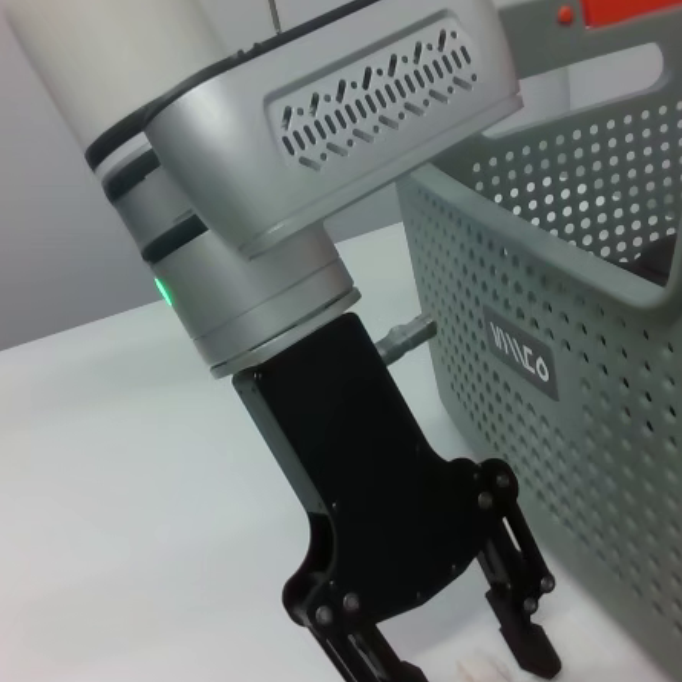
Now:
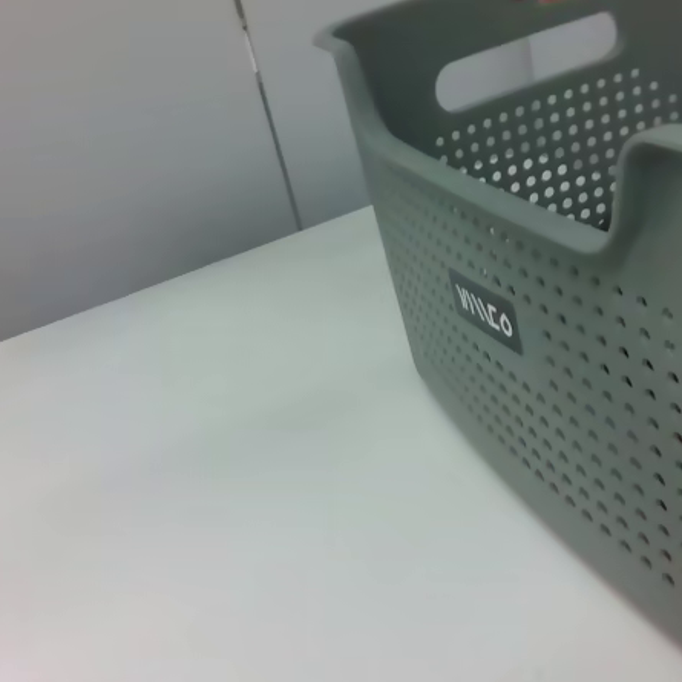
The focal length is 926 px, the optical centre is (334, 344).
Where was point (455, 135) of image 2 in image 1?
[493, 162]
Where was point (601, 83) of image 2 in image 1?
[645, 115]
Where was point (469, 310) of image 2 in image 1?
[503, 349]
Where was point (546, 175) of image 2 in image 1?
[583, 206]
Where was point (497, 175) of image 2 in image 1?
[533, 204]
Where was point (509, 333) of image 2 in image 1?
[545, 378]
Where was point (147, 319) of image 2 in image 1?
[168, 329]
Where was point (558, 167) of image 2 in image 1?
[596, 198]
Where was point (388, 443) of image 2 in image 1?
hidden
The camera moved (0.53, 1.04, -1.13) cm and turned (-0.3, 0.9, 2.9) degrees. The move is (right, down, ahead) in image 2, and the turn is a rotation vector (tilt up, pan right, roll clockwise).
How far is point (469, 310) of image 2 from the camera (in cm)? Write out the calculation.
In image 1: (503, 349)
Lens distortion: small
Without the rotation = (503, 349) rotated by (0.3, -0.9, -2.9) degrees = (488, 336)
Parallax in y = 336 - 310 = 26 px
Pixels from centre = 336 - 344 = -8 px
Depth = (focal length * move down - pixels from centre * move ahead) / parallax = (926 * 1.04 - (-8) * (-1.13)) / 26 = (963.04 - 9.04) / 26 = 954 / 26 = 36.7 cm
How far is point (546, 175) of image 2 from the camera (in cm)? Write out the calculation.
In image 1: (583, 206)
Lens distortion: small
Without the rotation = (583, 206) rotated by (0.3, -0.9, -2.9) degrees = (560, 190)
Parallax in y = 190 - 175 = 15 px
Pixels from centre = 190 - 344 = -154 px
Depth = (focal length * move down - pixels from centre * move ahead) / parallax = (926 * 1.04 - (-154) * (-1.13)) / 15 = (963.04 - 174.02) / 15 = 789.02 / 15 = 52.6 cm
